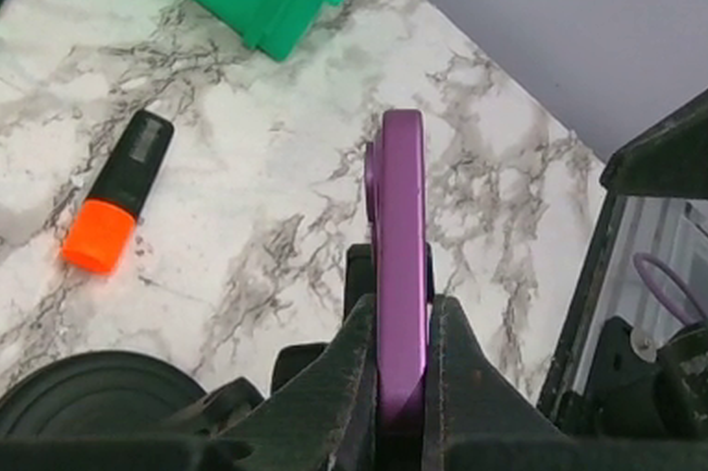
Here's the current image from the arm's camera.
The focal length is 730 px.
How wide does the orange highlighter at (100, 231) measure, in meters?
I'd estimate 0.026 meters.

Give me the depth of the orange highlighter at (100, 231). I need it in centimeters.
36.3 centimeters, roughly.

